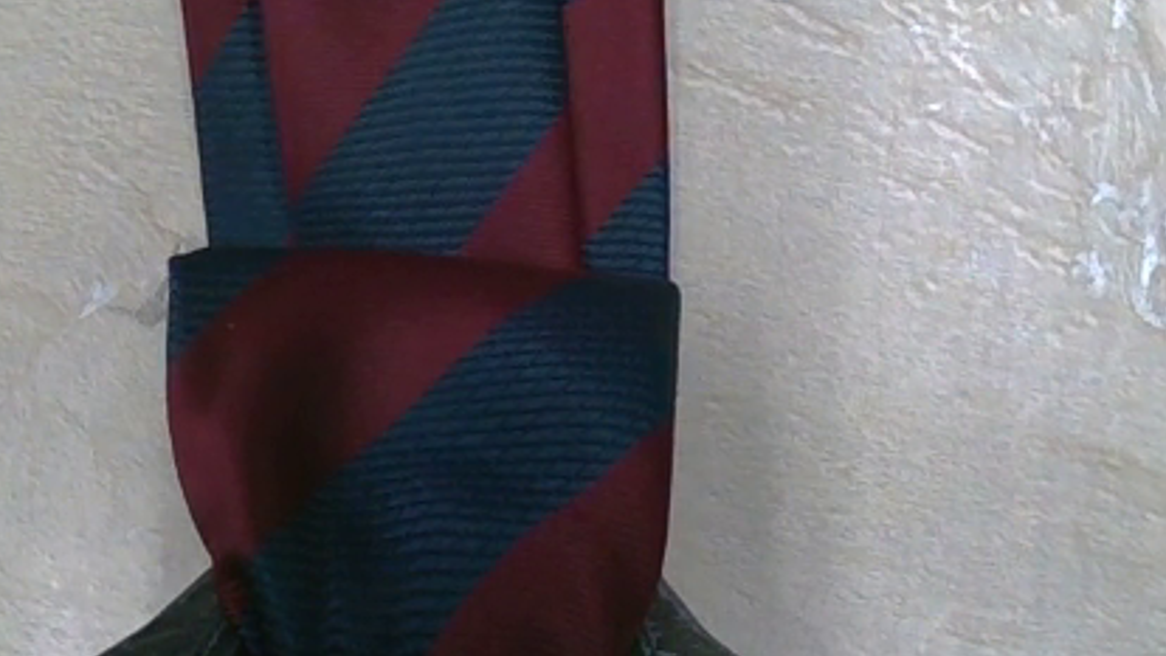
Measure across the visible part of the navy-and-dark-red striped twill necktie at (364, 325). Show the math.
Actual size ≈ 5.0 cm
Opposite edges: (170, 331), (674, 318)
Size in the image = sqrt((674 - 170)^2 + (331 - 318)^2) = 504 px
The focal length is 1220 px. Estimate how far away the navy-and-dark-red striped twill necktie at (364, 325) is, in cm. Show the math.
Depth = focal length * actual size / size in the image = 1220 * 5.0 / 504 = 12.1 cm
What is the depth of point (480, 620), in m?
0.11
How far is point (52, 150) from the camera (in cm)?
15.4
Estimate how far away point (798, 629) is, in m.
0.16
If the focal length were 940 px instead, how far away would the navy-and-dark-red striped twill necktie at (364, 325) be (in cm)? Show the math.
Depth = focal length * actual size / size in the image = 940 * 5.0 / 504 = 9.3 cm
